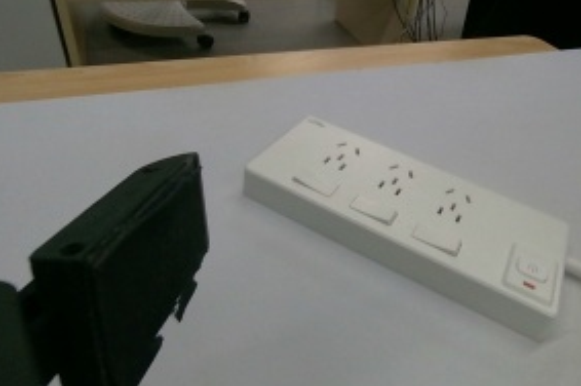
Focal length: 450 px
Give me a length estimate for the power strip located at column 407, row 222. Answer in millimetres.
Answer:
About 212 mm, I think.
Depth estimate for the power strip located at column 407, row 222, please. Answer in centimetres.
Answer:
Around 28.4 cm.
